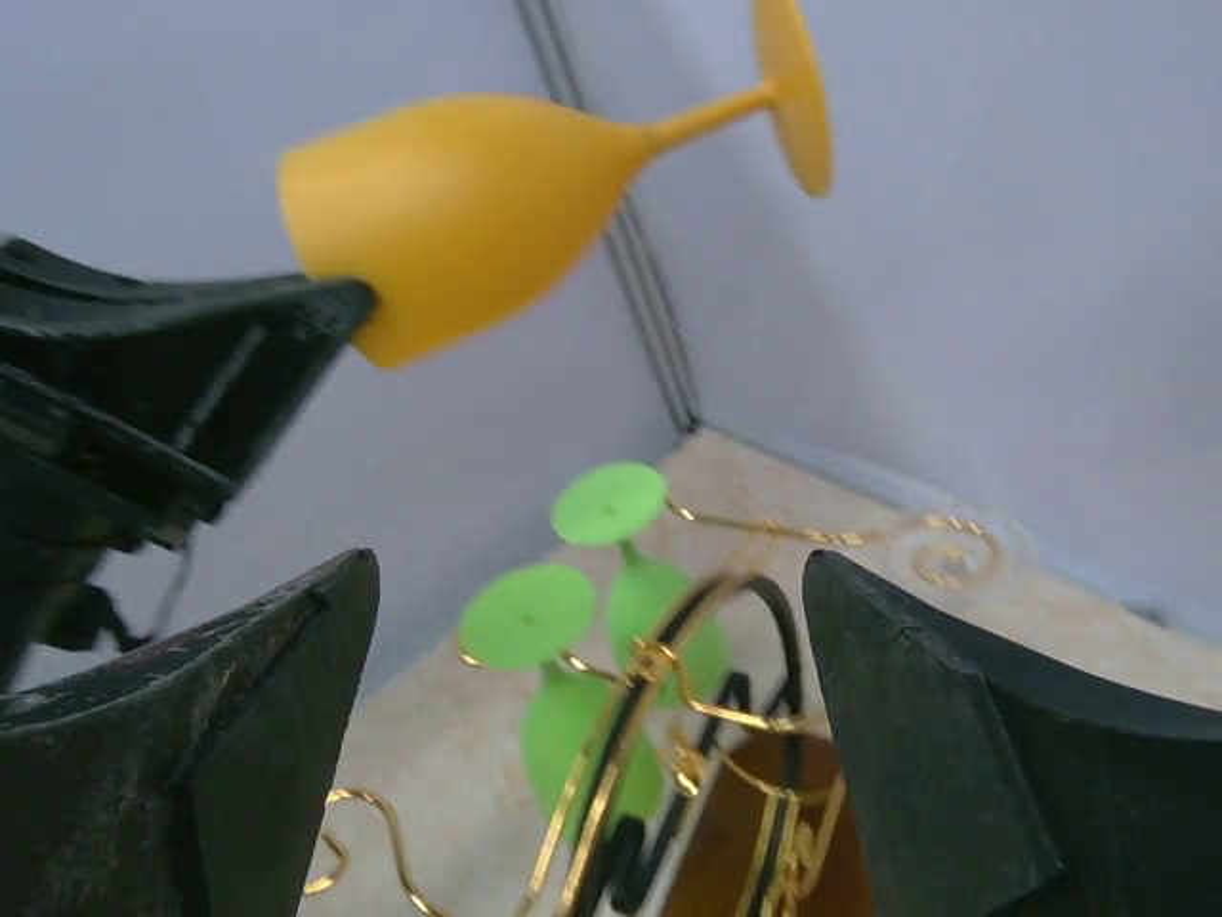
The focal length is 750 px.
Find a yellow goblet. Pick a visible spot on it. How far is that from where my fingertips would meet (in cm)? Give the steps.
Where the fingertips would meet: pixel (592, 566), depth ≈ 14.9 cm
Yellow goblet: pixel (461, 201), depth ≈ 23.2 cm
Forward = object depth − fingertip depth = 23.2 − 14.9 = 8.3 cm
Right of the fingertips ≈ -4.3 cm
Down from the fingertips ≈ -10.2 cm
Total distance = √(forward² + right² + down²) = √(8.3² + (-4.3)² + (-10.2)²) = 13.8 cm
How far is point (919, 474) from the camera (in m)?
0.733
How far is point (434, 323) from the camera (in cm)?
25.4
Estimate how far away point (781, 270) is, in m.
0.712
